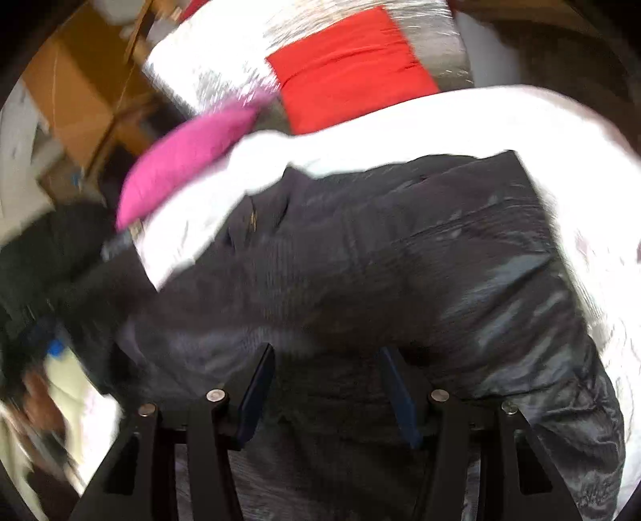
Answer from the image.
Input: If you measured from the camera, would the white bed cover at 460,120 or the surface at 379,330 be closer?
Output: the surface at 379,330
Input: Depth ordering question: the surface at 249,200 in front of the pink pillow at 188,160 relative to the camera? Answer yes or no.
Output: yes
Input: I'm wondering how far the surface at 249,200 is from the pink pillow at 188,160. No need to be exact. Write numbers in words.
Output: twenty-two centimetres
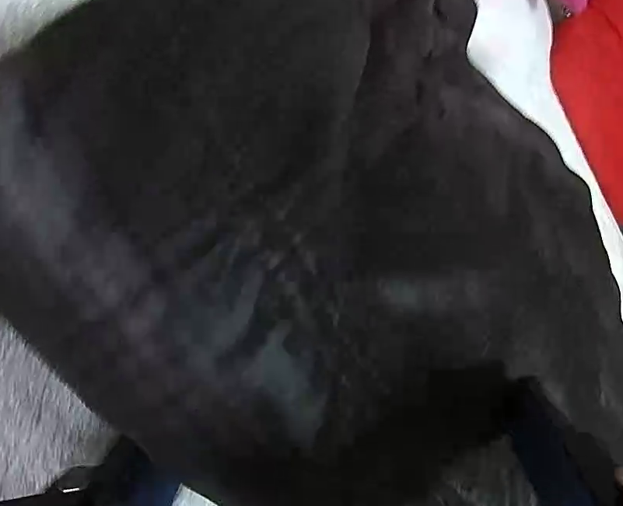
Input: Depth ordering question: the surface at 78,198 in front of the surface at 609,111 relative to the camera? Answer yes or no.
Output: yes
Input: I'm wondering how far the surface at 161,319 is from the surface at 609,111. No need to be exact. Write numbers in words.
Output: eighty-four centimetres
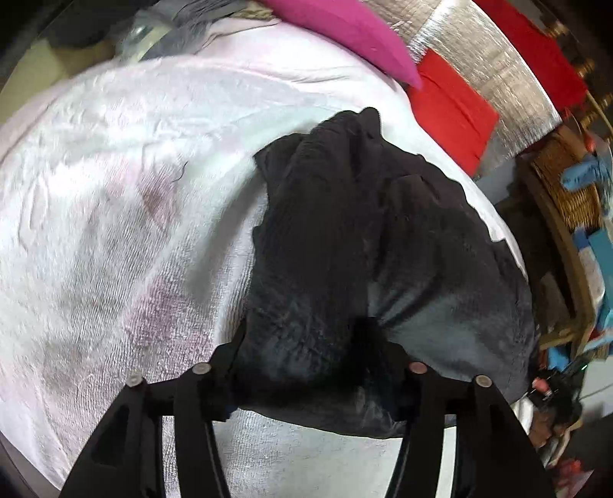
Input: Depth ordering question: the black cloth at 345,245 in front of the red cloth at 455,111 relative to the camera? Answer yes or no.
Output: yes
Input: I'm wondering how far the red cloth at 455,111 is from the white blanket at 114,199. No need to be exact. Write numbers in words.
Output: ninety-two centimetres
